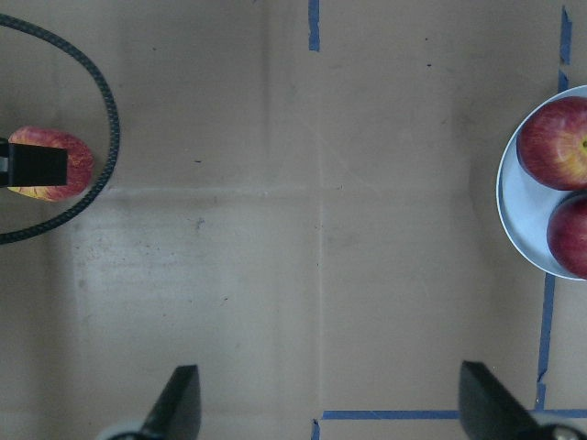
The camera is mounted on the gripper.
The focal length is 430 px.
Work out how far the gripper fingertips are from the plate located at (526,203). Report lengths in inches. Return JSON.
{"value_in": 13}
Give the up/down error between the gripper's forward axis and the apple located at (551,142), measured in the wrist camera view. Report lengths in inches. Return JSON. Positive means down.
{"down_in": -4}
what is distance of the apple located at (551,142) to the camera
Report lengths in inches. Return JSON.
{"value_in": 14}
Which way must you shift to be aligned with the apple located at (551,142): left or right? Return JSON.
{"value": "right"}
